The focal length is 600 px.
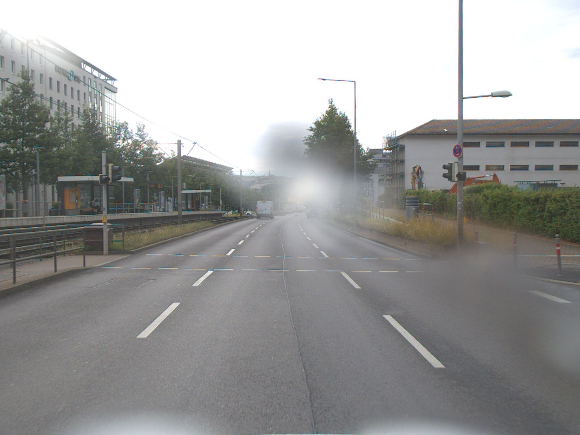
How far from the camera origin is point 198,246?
23207 millimetres

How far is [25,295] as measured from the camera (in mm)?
10408

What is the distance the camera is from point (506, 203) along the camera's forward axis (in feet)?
104

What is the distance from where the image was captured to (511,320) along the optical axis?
8.54m

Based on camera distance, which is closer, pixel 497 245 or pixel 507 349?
pixel 507 349

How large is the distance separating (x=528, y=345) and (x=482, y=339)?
1.76 feet

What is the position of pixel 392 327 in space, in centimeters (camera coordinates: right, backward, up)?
(136, -794, -138)

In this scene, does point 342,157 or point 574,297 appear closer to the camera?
point 574,297

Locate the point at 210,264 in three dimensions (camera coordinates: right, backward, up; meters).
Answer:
(-2.15, -16.30, -1.22)

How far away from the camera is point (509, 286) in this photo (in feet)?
40.5

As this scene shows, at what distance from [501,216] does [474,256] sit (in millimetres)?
14764

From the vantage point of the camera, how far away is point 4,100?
72.4 m

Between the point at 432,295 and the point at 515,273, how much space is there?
14.7ft

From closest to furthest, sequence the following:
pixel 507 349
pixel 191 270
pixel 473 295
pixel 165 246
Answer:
pixel 507 349
pixel 473 295
pixel 191 270
pixel 165 246

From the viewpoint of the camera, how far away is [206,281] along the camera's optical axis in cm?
1266

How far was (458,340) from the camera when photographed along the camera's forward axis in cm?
716

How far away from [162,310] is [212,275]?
4.65 meters

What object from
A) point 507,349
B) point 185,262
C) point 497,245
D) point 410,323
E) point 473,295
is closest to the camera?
point 507,349

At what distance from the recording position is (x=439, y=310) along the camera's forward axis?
9.41m

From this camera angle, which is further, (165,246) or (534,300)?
(165,246)

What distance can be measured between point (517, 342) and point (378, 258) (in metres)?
11.9

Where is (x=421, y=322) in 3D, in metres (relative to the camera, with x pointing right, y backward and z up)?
(1.81, -8.27, -1.38)

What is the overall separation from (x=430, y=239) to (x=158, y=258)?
9713mm
